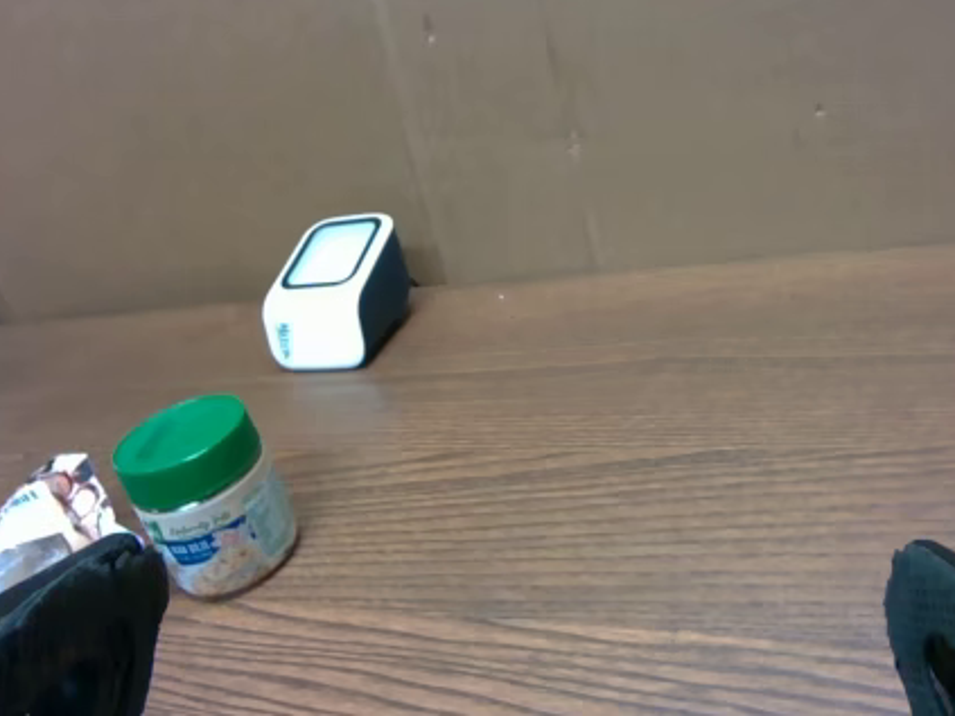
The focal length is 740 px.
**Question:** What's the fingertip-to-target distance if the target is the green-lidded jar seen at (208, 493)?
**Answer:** Something like 30.4 centimeters.

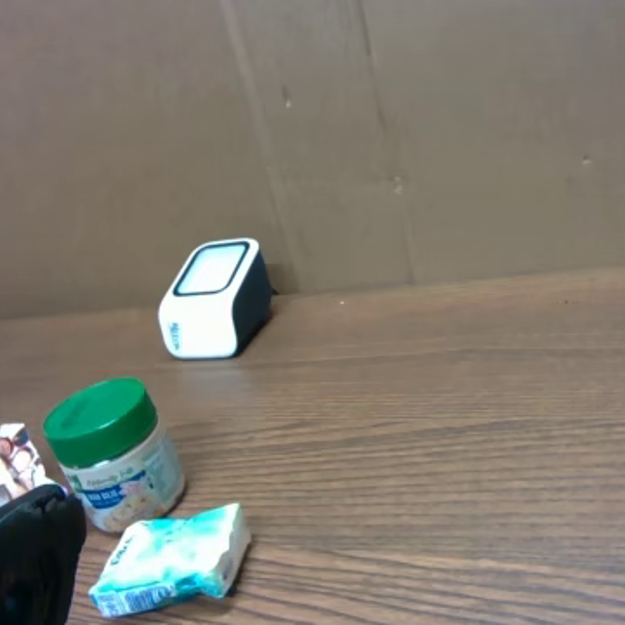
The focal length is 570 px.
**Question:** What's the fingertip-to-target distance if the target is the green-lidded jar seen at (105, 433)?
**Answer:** Something like 29.9 centimeters.

